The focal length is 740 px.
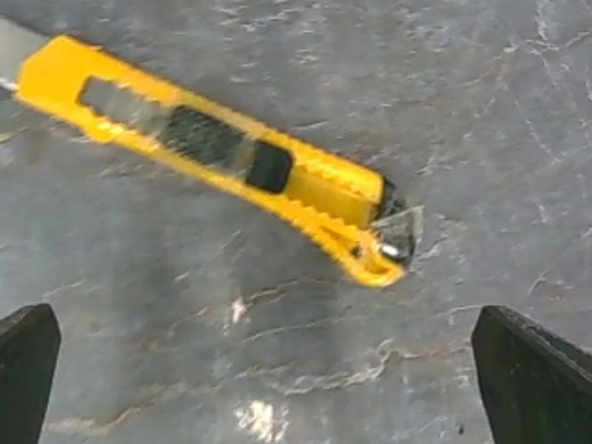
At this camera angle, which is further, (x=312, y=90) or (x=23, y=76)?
(x=312, y=90)

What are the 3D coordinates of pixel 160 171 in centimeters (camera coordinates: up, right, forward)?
(1.5, -4.1, 22.5)

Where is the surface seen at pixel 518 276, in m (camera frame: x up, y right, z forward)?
(-0.018, 0.074, 0.249)

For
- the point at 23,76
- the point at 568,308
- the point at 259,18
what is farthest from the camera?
the point at 568,308

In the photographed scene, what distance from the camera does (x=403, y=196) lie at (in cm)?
23.6

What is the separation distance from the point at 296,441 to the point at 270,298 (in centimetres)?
4.6

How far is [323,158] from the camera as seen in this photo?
22.7 centimetres

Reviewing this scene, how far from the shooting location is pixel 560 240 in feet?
0.827

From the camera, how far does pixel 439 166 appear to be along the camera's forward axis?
0.243m

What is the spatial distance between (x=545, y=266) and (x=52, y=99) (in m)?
0.166

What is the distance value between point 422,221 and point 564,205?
51mm

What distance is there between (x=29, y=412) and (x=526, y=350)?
0.088 metres

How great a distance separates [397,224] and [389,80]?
1.88 inches

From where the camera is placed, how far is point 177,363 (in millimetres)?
226

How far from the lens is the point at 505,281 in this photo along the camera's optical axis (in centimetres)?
24.8

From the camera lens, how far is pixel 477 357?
152 millimetres

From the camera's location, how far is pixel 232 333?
229 millimetres

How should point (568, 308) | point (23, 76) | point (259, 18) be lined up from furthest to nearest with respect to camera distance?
point (568, 308)
point (259, 18)
point (23, 76)

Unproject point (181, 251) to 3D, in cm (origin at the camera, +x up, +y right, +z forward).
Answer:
(-0.9, -3.5, 22.6)

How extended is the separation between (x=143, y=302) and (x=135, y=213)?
0.027 meters

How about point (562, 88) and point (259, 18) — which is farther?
point (562, 88)

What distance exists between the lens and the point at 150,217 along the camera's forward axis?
22.5 cm
